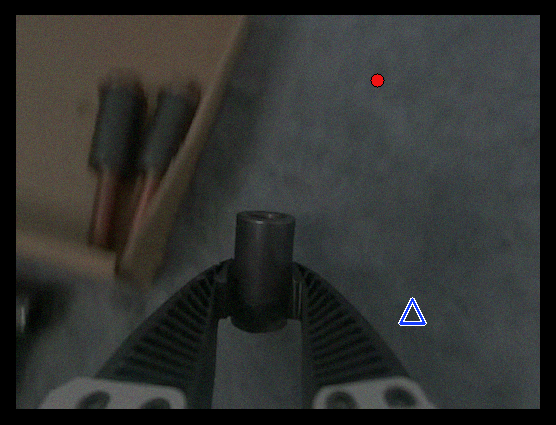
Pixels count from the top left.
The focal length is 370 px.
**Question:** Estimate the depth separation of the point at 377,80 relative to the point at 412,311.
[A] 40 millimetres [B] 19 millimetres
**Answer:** A

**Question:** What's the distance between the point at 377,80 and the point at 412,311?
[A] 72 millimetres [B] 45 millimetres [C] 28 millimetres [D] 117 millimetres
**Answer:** D

